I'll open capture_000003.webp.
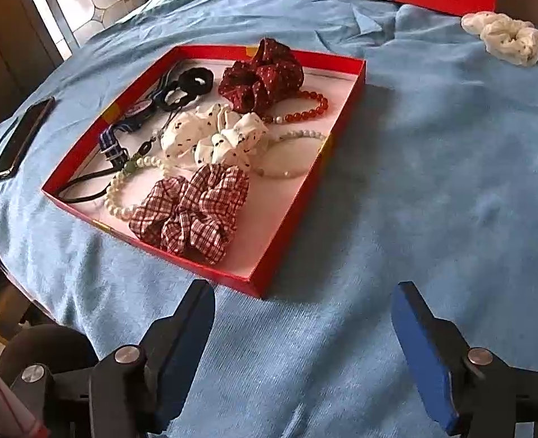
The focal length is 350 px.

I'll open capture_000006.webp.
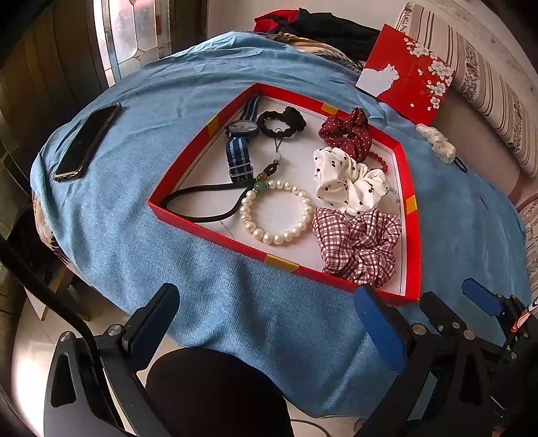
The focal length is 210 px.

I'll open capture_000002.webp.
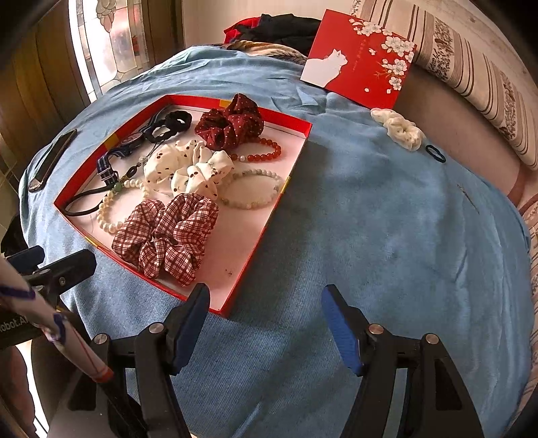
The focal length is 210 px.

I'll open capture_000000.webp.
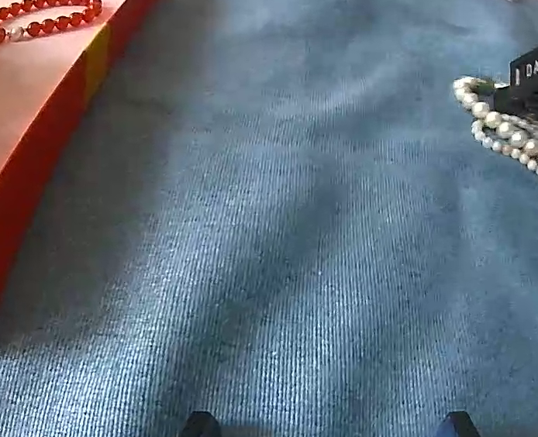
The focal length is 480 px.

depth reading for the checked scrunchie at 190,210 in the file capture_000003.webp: 24.8 centimeters.
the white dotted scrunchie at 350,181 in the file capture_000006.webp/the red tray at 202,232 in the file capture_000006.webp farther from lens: The white dotted scrunchie.
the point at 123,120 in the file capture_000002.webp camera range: 28.0 centimeters.
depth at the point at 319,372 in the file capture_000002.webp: 13.4 centimeters.
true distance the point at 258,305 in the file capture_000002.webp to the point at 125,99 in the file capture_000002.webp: 50.6 centimeters.
